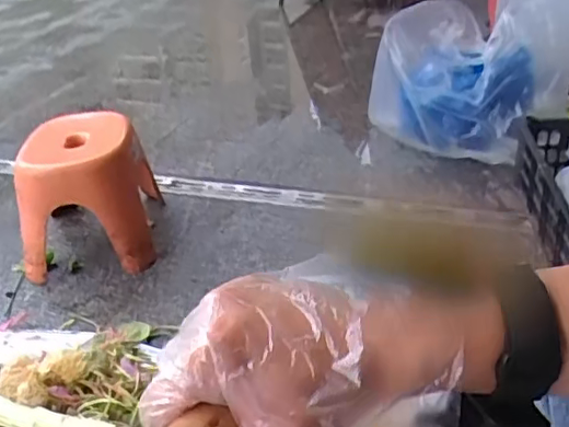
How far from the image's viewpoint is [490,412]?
274mm

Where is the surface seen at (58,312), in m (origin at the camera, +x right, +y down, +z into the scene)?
(-0.412, 0.181, 1.145)

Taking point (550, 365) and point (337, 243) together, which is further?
point (337, 243)

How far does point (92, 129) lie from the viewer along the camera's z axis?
4.266ft

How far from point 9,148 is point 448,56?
1.263 metres

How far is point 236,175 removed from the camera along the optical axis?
1.603 m

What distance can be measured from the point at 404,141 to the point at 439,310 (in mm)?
611

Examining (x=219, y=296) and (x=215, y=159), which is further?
(x=215, y=159)

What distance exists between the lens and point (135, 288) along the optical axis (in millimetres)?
1209

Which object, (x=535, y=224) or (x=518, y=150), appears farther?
(x=518, y=150)

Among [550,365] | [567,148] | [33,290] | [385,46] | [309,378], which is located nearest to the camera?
[309,378]

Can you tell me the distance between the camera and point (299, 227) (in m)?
1.344

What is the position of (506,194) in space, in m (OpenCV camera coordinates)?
(0.494, -0.043, 1.380)

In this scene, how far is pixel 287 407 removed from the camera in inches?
9.50

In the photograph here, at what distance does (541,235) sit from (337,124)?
32.31 inches

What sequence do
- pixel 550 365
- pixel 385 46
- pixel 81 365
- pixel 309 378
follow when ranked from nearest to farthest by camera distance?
pixel 309 378 → pixel 550 365 → pixel 81 365 → pixel 385 46

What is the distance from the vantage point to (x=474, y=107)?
57.60 inches

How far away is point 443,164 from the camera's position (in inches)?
59.78

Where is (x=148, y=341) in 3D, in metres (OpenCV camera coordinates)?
(-0.228, 0.214, 1.049)

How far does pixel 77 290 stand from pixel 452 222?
77.4 cm

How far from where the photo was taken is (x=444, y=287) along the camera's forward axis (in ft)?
3.902

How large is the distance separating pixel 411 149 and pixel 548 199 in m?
0.494

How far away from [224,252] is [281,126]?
664 millimetres
